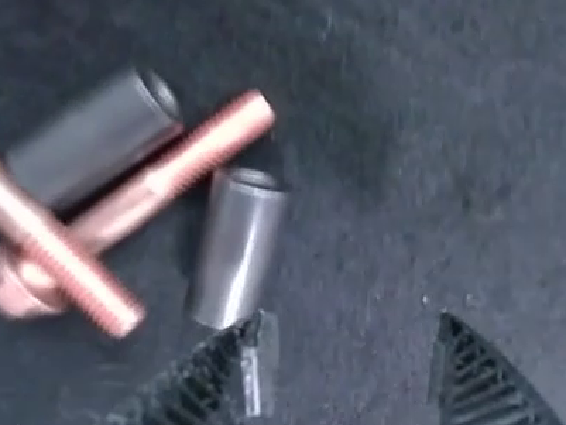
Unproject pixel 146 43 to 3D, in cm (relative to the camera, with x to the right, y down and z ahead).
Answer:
(-3.2, -4.0, 15.3)

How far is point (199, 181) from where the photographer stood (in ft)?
0.524

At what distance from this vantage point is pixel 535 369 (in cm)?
16.9

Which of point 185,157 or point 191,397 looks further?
point 185,157

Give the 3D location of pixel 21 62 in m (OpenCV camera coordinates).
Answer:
(-0.062, -0.035, 0.155)

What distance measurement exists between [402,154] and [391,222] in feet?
0.057

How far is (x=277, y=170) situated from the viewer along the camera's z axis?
159 mm

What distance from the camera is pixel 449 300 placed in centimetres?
16.5

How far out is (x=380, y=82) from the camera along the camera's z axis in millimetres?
153

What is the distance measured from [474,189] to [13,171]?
0.353 feet

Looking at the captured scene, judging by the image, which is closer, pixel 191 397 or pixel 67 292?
pixel 191 397

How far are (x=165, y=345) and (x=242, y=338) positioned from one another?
62 millimetres

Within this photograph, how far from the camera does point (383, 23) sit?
15.0 centimetres

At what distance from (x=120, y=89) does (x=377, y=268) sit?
0.076m

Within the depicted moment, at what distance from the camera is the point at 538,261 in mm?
162

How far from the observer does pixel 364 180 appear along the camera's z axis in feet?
0.521

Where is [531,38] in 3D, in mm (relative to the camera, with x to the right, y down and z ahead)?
(58, -40, 149)

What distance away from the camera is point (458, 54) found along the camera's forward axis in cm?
15.1

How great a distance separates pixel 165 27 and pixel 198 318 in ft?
0.224

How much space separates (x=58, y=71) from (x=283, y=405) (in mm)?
103
